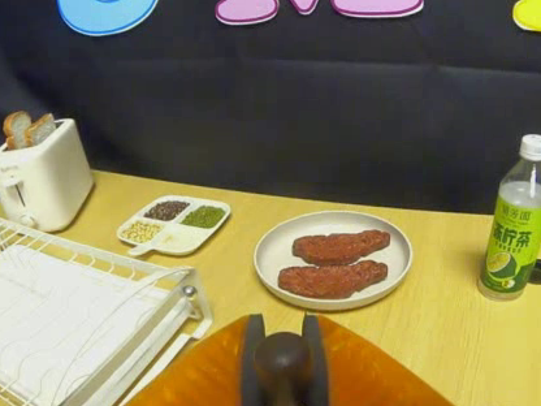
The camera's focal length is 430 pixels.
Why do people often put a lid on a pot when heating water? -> A lid traps heat so the water boils sooner.
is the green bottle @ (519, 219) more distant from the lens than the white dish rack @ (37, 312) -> no
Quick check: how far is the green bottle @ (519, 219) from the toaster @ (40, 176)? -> I get 0.658 metres.
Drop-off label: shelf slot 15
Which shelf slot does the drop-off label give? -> Slot 15
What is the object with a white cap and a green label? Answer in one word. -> Bottle
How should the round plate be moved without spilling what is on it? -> Keep it level and lift slowly.
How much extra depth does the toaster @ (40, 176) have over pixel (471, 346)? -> Estimated 0.230 metres.
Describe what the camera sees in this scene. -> A light wooden table holds a plate with two browned pieces of what looks like meat, a divided dish of small beans or grains, and a drink bottle with a green label. On the left are a white toaster with bread in it and a white wire rack. A black cloth with colorful cut-out shapes hangs behind the table, and orange gripper fingers show at the bottom.
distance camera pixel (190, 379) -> Roughly 0.106 metres.
